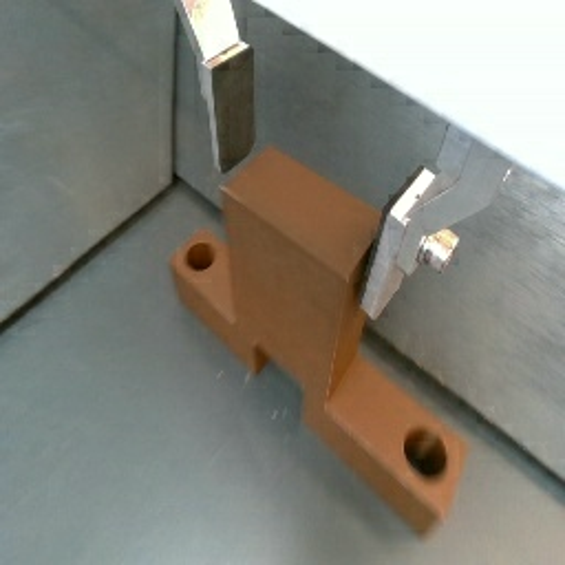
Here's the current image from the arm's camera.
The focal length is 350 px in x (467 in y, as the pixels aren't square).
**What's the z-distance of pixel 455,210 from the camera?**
Looks like 3.8 inches.

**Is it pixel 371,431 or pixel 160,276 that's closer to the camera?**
Pixel 371,431 is closest.

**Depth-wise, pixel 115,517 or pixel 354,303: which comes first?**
Going with pixel 354,303.

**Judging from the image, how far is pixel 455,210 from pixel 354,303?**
I'd say 1.9 inches.

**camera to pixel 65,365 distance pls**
Roughly 8.4 inches from the viewpoint.

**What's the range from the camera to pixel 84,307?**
It's 9.3 inches away.

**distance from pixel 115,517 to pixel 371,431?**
The distance is about 5.1 inches.

